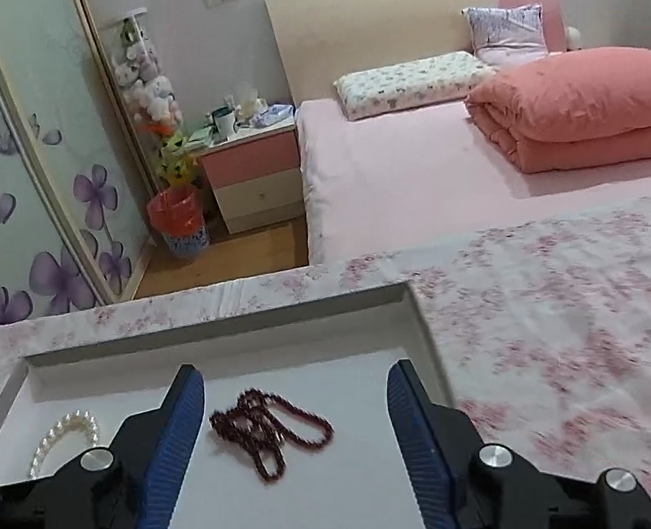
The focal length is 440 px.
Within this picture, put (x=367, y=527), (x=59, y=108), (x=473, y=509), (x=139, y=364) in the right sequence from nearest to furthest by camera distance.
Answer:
1. (x=473, y=509)
2. (x=367, y=527)
3. (x=139, y=364)
4. (x=59, y=108)

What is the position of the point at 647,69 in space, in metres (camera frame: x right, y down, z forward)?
(0.925, -0.543, 0.915)

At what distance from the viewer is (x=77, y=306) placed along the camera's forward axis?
1470mm

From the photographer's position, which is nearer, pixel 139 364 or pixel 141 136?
pixel 139 364

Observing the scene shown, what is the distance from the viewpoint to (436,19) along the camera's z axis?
185.7 centimetres

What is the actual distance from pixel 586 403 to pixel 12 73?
1.783 metres

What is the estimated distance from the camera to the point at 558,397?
0.223 meters

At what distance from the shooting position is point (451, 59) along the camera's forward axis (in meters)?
1.806

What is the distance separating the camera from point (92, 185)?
1.705 m

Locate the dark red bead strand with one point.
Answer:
[273, 431]

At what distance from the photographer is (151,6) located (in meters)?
1.793

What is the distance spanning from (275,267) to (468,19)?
148.5cm

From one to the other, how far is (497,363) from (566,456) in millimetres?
78

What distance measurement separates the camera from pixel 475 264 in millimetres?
342

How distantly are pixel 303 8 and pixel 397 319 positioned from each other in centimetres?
197.0

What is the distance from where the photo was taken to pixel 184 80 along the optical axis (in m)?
2.016

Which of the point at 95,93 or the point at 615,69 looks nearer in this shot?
the point at 615,69

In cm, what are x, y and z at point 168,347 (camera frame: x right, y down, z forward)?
(-11.5, 6.2, 30.9)
